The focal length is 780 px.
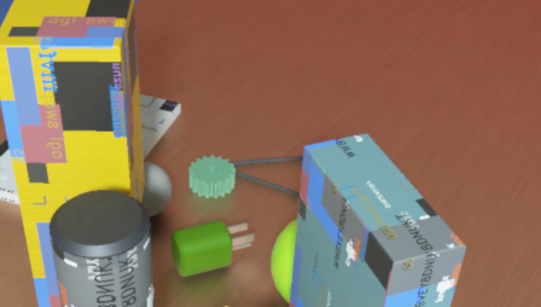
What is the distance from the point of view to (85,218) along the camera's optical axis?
0.40 metres

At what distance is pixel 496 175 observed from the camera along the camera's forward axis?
2.217 feet

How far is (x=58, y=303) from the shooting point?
20.57 inches

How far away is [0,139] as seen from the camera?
682 mm

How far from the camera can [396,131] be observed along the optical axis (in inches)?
28.44

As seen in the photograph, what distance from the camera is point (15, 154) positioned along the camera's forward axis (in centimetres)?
44.7

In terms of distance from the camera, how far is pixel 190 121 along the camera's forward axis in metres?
0.72

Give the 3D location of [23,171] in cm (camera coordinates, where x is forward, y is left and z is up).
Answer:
(45.5, 14.7, -1.0)

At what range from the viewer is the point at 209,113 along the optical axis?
2.403 ft

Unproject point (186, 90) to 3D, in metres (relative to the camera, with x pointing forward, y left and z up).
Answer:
(0.763, 0.082, 0.062)

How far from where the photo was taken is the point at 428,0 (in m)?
0.95
